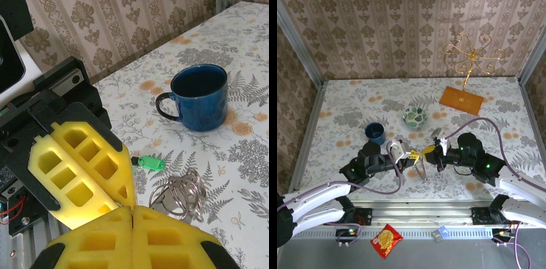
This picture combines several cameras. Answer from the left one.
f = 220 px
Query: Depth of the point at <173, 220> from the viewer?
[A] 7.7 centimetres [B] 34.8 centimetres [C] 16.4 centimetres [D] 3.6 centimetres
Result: [A]
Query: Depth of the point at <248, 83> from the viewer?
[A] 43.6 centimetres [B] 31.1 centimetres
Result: [A]
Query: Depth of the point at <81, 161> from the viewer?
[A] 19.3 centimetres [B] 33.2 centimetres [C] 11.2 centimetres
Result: [C]
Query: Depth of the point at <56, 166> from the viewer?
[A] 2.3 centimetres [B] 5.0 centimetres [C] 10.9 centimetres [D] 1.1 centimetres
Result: [C]
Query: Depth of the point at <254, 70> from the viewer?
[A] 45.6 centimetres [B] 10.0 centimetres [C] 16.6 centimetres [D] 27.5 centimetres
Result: [A]
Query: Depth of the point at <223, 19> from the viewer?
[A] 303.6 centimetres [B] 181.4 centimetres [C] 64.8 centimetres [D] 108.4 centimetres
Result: [C]
